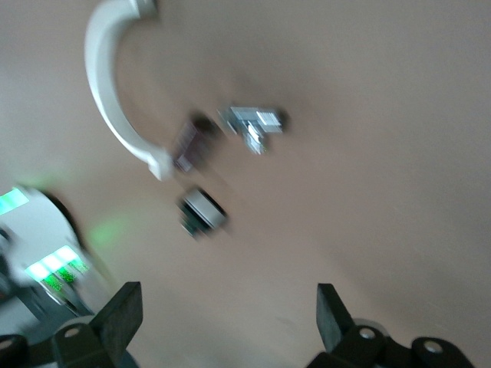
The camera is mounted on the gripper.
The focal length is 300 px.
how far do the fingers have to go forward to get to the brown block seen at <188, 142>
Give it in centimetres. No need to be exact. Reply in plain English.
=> Measured along the approach axis, the fingertips are short of the brown block seen at <188, 142> by 15cm.
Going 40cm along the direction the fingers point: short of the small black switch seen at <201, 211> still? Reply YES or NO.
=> NO
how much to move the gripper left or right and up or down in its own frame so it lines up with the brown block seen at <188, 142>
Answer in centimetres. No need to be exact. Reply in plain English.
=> The alignment correction needed for the brown block seen at <188, 142> in gripper coordinates is 5cm to the left and 10cm up.
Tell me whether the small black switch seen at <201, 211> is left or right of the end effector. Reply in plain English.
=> To center on the small black switch seen at <201, 211>, the arm must translate left.
